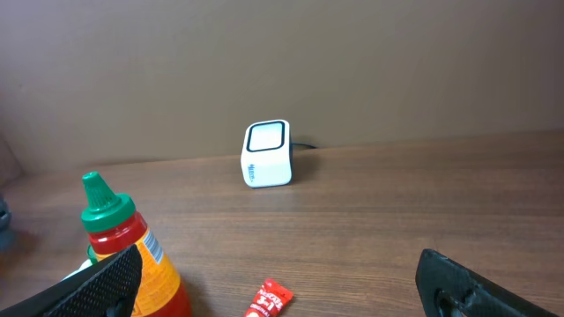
With pixel rows counted downward from the top edge, which has the smaller row number, the sauce bottle at (x=159, y=280) or the scanner at (x=266, y=153)? Answer: The scanner.
Spin the picture a full turn in its own plane. Which side of the scanner at (x=266, y=153) is the sauce bottle at (x=159, y=280) on then, right or left? Answer: Left.
If this were one lens of a stereo pair, which would show the larger disparity between left and right images: the scanner at (x=266, y=153) or the sauce bottle at (x=159, y=280)? Answer: The sauce bottle.
If you push the sauce bottle at (x=159, y=280) sideways from its right side, as seen from the camera, does it move toward the gripper or away from the gripper? Answer: Away from the gripper.
